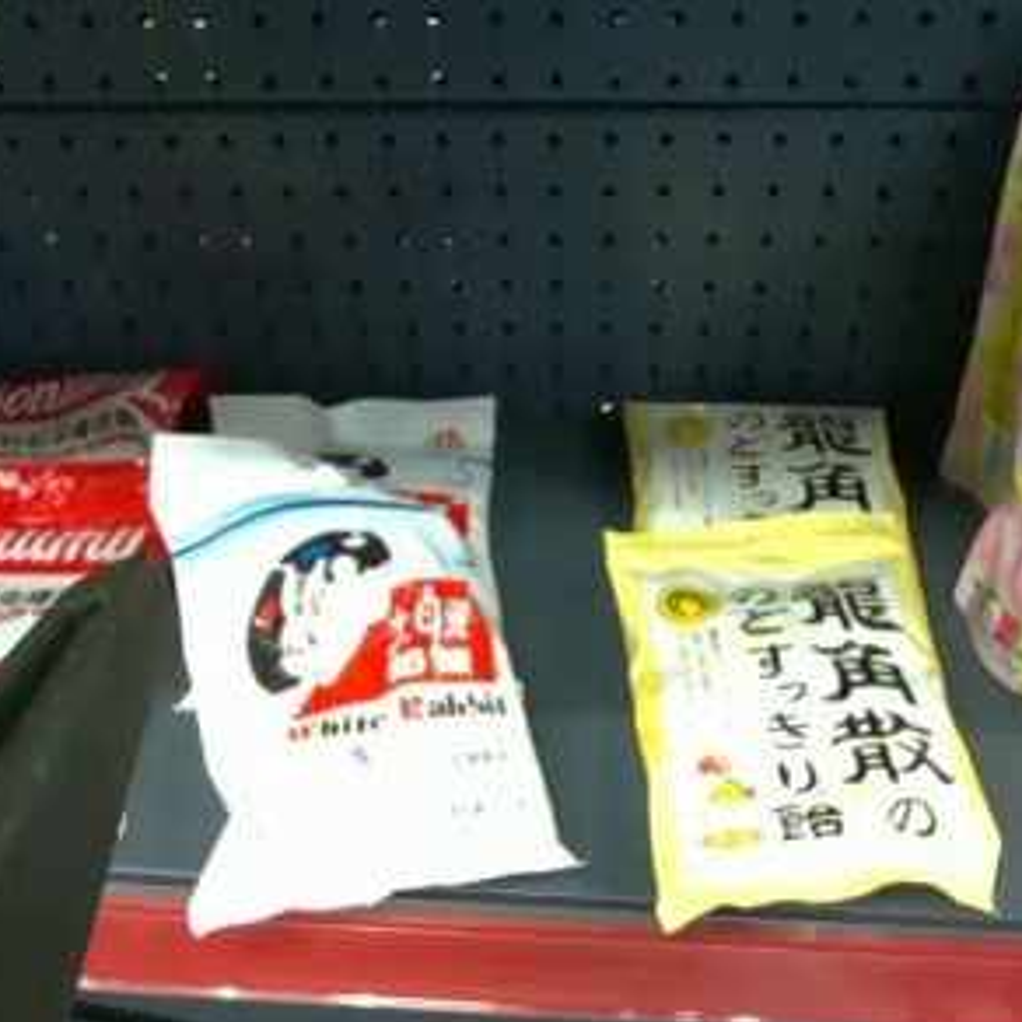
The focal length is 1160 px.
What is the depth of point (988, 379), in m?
0.433
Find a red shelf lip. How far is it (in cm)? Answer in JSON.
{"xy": [852, 978], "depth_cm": 34.8}
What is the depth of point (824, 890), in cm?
33.9
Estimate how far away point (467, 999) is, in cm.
35.8
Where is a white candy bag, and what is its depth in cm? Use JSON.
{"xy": [369, 750], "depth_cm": 34.8}
